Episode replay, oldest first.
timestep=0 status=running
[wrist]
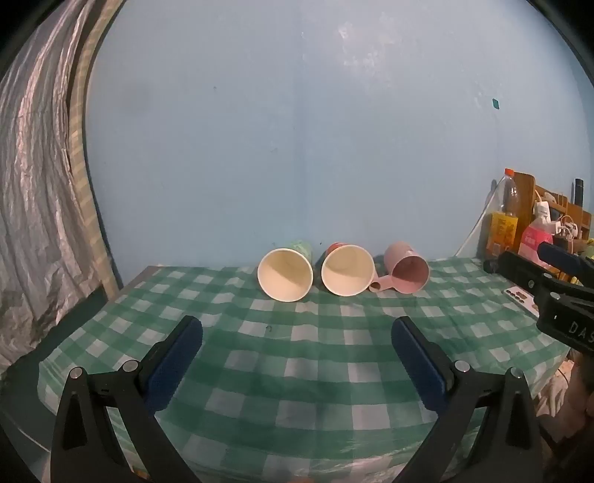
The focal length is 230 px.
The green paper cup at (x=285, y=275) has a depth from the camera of 396 mm.
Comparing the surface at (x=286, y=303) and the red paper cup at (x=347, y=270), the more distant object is the red paper cup at (x=347, y=270).
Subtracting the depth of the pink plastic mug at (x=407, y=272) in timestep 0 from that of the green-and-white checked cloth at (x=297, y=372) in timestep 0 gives -176 mm.
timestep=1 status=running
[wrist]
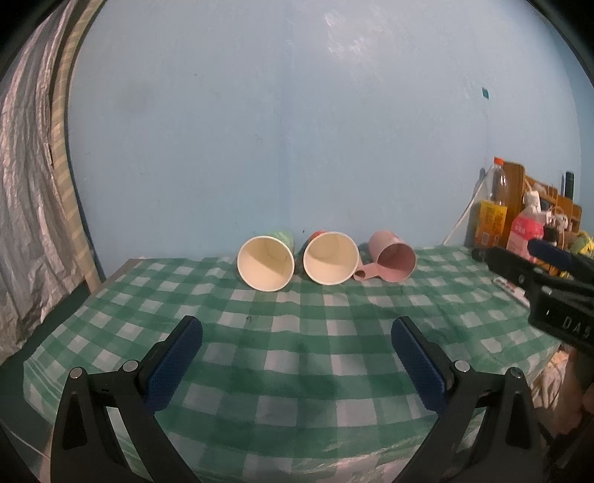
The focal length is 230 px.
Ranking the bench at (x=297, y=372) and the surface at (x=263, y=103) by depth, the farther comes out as the surface at (x=263, y=103).
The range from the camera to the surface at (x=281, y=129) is 388 mm.
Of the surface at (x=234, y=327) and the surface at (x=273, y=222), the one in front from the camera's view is the surface at (x=234, y=327).
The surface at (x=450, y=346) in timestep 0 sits 230 mm from the camera.
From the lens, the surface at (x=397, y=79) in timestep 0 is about 355 mm away.
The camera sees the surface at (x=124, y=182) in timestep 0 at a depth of 412 mm.
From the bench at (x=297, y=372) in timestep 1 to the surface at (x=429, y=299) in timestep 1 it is 243 mm.
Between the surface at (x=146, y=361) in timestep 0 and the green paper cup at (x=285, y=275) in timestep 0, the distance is 338 mm.
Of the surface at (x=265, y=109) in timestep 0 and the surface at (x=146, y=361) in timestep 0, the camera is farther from the surface at (x=265, y=109) in timestep 0.
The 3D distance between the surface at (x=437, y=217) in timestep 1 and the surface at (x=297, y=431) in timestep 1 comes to 544 mm.
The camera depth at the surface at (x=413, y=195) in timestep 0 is 450 mm.
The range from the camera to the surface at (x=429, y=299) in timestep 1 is 314 mm.
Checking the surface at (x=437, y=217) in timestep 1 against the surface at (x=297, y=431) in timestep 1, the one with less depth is the surface at (x=297, y=431) in timestep 1.
